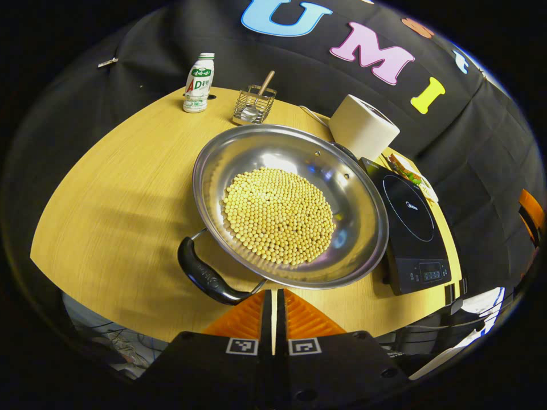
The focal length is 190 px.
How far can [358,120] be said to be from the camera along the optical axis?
0.410 meters

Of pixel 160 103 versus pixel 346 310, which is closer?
pixel 346 310

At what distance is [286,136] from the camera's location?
0.290 meters

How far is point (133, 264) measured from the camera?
15.3cm

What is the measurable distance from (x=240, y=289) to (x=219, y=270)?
34mm

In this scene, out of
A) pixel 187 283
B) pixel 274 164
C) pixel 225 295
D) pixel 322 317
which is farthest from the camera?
pixel 274 164

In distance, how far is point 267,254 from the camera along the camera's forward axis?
207 mm

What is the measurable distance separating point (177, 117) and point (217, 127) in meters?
0.112

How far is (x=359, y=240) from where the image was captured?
23.4cm

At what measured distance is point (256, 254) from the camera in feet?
0.667

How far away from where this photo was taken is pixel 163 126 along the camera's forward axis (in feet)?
1.033

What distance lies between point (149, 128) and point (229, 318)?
415 mm

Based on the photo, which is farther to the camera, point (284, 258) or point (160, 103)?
point (160, 103)

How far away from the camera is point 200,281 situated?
0.414 ft

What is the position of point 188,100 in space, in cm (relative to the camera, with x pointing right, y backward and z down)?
(-20.9, -34.7, -29.2)

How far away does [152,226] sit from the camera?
7.56 inches

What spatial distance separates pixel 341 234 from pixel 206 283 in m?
0.202

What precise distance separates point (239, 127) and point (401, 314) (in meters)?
0.455

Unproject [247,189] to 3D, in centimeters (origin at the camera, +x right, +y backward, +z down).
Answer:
(-3.7, -25.4, -2.4)

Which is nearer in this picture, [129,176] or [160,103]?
[129,176]

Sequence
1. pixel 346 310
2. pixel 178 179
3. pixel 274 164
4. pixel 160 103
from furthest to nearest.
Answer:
pixel 160 103
pixel 274 164
pixel 178 179
pixel 346 310

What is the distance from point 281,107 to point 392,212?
530 mm

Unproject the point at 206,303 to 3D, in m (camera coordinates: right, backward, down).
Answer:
(-0.072, -0.160, 0.118)
